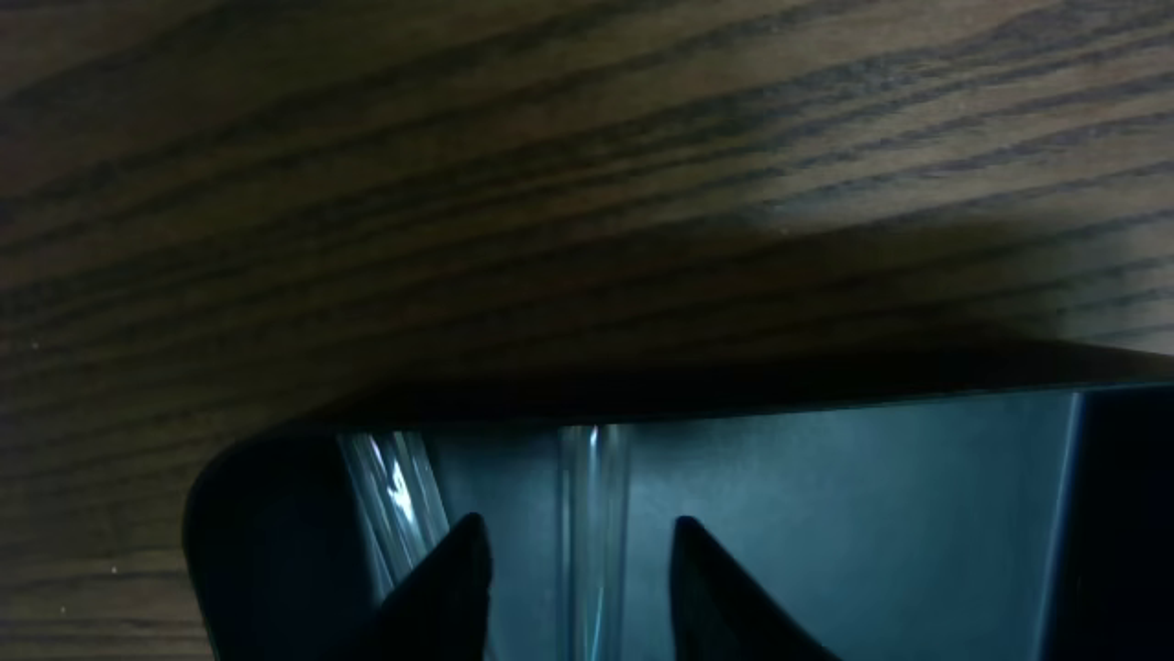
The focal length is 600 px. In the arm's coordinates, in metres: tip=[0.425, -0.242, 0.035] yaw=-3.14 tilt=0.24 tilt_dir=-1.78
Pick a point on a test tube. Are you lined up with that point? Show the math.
Test tube: at (591, 467)
Spot straight below the gripper: (577, 449)
Gap right in the picture ≈ 0.003 m
Gap up in the picture ≈ -0.004 m
Picture right, in the arm's axes = (cos(yaw), sin(yaw)) = (cos(-3.14), sin(-3.14)) = (-1.000, -0.002)
Picture up, in the arm's axes = (-sin(yaw), cos(yaw)) = (0.002, -1.000)
Move = gap right · picture right + gap up · picture up = 0.003 · (-1.000, -0.002) + (-0.004) · (0.002, -1.000) = (-0.003, 0.004) m
Target = tip + move = (0.425, -0.242) + (-0.003, 0.004) = (0.422, -0.238) m
Length of the move = √((-0.003)² + 0.004²) = 0.005 m
Lined up (within 0.02 m)? 0.005 < 0.02, so yes
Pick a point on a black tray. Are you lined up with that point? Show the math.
Black tray: at (881, 496)
Spot straight below the gripper: (577, 449)
Gap right in the picture ≈ 0.071 m
Gap up in the picture ≈ -0.011 m
Picture right, in the arm's axes = (cos(yaw), sin(yaw)) = (cos(-3.14), sin(-3.14)) = (-1.000, -0.002)
Picture up, in the arm's axes = (-sin(yaw), cos(yaw)) = (0.002, -1.000)
Move = gap right · picture right + gap up · picture up = 0.071 · (-1.000, -0.002) + (-0.011) · (0.002, -1.000) = (-0.071, 0.011) m
Target = tip + move = (0.425, -0.242) + (-0.071, 0.011) = (0.354, -0.231) m
Length of the move = √((-0.071)² + 0.011²) = 0.072 m
Lined up (within 0.02 m)? 0.072 ≥ 0.02, so no
